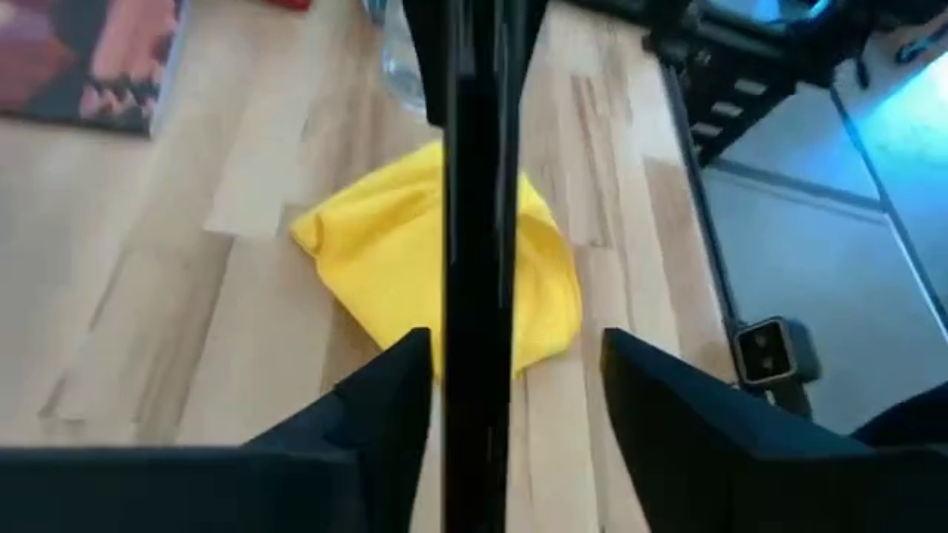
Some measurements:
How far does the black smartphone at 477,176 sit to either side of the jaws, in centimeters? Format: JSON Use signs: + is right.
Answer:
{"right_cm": -1.0}
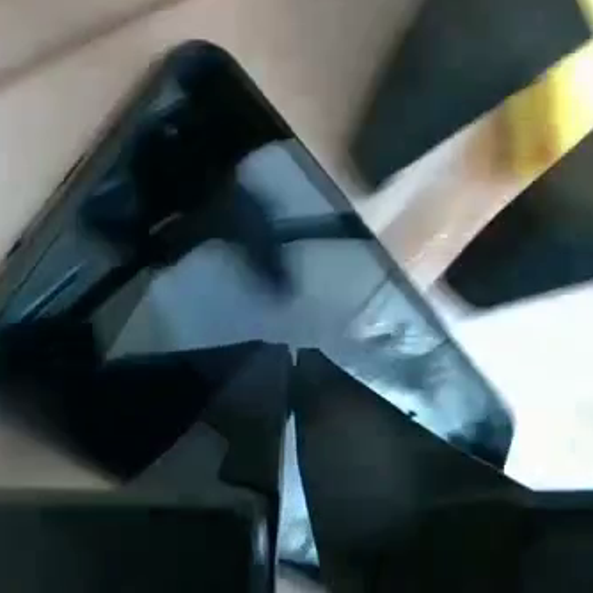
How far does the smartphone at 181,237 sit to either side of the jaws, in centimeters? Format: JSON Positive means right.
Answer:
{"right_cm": -2.2}
